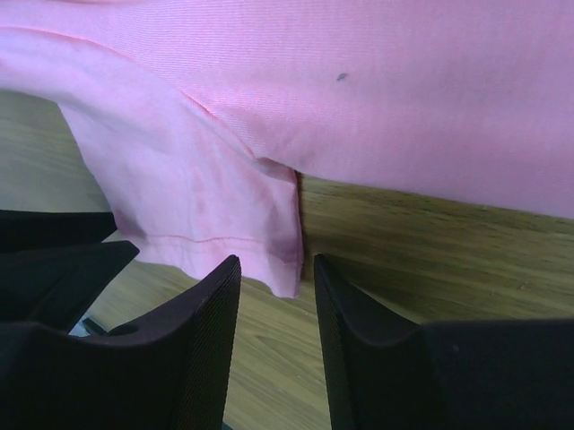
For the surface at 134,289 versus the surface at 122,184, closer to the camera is the surface at 122,184.
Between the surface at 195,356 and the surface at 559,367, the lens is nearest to the surface at 559,367.
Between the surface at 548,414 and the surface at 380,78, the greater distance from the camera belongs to the surface at 380,78.
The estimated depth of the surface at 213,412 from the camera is 9.6 cm.
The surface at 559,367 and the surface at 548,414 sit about 0.5 cm from each other.
